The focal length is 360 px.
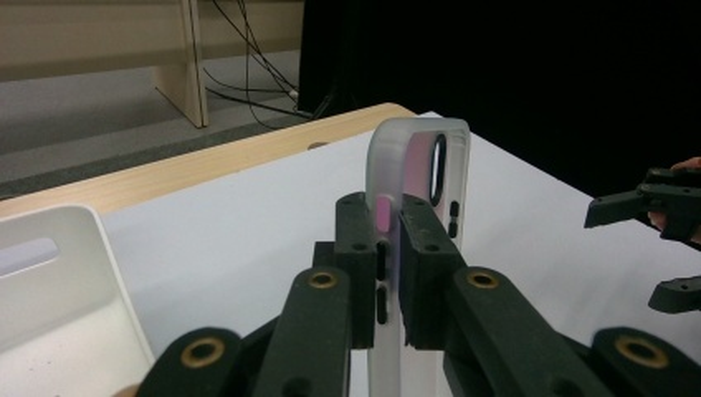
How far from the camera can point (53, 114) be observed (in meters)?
1.620

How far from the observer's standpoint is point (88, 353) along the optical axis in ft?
0.823

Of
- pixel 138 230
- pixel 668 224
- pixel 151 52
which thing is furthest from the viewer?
pixel 151 52

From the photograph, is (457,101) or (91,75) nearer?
(457,101)

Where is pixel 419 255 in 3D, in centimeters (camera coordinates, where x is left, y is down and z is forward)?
(-1.5, 1.2, 7.6)

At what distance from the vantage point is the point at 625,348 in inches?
2.22

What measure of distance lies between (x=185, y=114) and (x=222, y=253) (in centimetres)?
163.3

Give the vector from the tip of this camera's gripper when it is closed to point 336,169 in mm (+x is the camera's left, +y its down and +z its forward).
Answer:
(27, -44, 366)

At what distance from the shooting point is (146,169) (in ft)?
1.481

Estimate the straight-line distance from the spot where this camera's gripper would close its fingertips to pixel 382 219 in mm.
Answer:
11

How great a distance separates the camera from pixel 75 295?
10.35 inches

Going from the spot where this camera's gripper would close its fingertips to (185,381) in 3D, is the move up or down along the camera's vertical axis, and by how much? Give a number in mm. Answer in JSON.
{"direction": "down", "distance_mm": 19}

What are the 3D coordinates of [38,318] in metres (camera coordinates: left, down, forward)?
(0.222, 0.086, 0.254)

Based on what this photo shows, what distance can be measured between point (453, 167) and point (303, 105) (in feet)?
5.047

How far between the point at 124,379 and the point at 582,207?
0.550m

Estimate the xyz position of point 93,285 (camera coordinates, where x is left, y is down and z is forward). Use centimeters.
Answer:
(19.2, 6.6, 26.7)

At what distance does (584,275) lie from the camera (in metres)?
0.391

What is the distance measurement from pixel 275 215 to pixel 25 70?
135.4 centimetres

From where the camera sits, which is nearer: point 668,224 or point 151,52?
point 668,224

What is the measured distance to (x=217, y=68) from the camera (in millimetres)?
2152

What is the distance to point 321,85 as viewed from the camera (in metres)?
1.535

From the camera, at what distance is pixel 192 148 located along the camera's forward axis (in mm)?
1574

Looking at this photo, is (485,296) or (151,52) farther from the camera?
(151,52)

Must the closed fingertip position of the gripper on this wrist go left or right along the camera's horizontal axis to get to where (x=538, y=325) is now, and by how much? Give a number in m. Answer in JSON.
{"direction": "right", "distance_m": 0.020}

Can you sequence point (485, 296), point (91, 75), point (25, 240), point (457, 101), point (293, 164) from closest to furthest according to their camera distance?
point (485, 296) → point (25, 240) → point (293, 164) → point (457, 101) → point (91, 75)

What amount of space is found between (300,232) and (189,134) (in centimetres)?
147.7

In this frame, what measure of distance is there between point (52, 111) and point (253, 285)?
6.229ft
